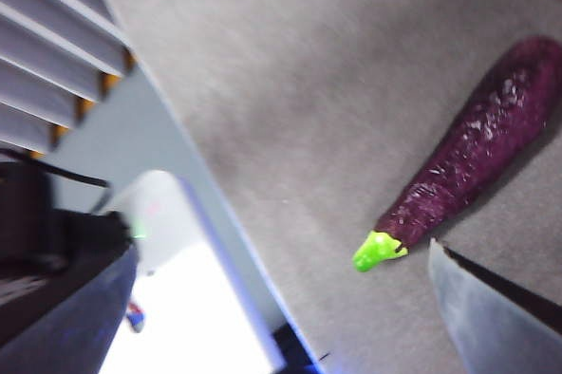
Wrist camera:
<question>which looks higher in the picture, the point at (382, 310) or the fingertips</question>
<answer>the fingertips</answer>
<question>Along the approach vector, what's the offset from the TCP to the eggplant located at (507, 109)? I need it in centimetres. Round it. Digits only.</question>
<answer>12</answer>
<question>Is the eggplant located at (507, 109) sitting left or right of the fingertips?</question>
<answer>right</answer>
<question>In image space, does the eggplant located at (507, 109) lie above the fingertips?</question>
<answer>yes</answer>
